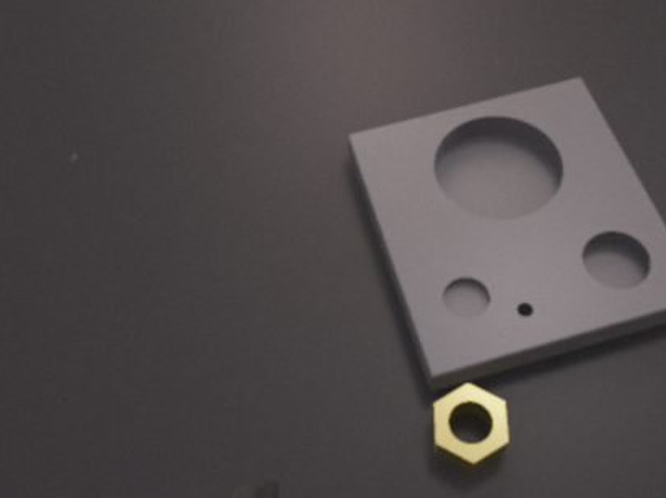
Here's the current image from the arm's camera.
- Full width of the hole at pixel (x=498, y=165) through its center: 42 mm
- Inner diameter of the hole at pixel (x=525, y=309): 5 mm
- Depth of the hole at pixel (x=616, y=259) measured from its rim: 7 mm
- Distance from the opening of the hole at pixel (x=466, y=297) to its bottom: 3 mm
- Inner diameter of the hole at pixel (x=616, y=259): 20 mm
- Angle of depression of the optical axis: 58 deg
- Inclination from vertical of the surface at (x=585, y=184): 90 deg
